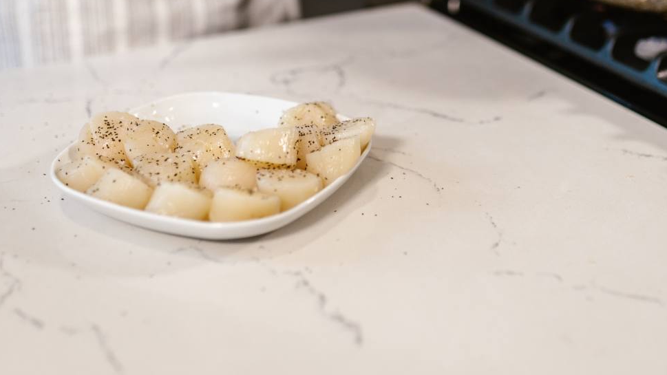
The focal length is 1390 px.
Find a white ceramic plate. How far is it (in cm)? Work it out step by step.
Position in the image: (235, 125)
Edges: (56, 186), (371, 143)
Size in the image = sqrt((371 - 56)**2 + (186 - 143)**2) = 318 px
True size ~ 22.1 cm
Distance = focal length * true size / size in the image = 1390 * 22.1 / 318 = 96.6 cm
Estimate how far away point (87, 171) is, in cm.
87.6
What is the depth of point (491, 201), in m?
0.912
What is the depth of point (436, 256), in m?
0.858
